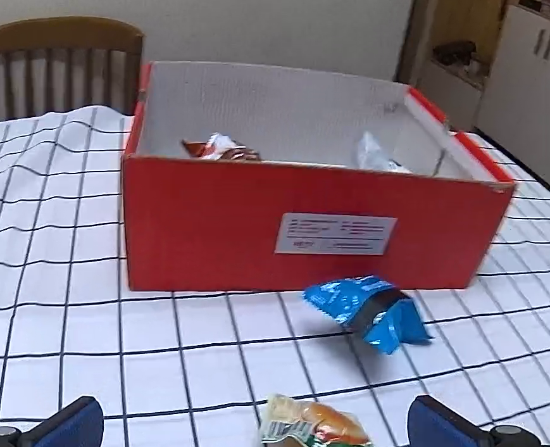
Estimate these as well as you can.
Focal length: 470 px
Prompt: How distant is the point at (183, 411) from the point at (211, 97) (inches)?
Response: 12.0

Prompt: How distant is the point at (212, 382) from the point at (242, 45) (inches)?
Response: 42.1

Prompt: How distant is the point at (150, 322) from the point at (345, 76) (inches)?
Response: 12.2

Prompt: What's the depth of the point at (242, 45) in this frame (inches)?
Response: 46.2

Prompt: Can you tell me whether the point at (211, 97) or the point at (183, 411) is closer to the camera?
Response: point at (183, 411)

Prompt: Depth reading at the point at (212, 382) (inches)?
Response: 10.4

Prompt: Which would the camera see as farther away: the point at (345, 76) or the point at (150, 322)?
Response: point at (345, 76)

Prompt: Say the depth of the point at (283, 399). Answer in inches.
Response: 9.0

